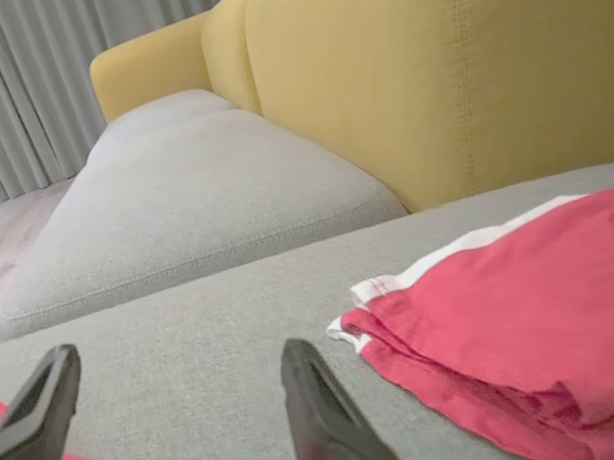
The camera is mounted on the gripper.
<question>distance from the point at [92, 69] to the point at [164, 118], in metres?</question>
<answer>1.25 m</answer>
<question>Which one's further back, the point at [92, 69] or the point at [390, 418]?</question>
<answer>The point at [92, 69]</answer>
<question>Using depth, how far is the point at [478, 288] from the point at [179, 139], in metres?</question>
<answer>1.04 m</answer>
<question>Depth of the point at [215, 55] from the viewer, in metres?</question>
<answer>2.13 m</answer>
<question>Is the point at [179, 139] more distant from the camera than 2 m? True or false?</question>
<answer>False</answer>
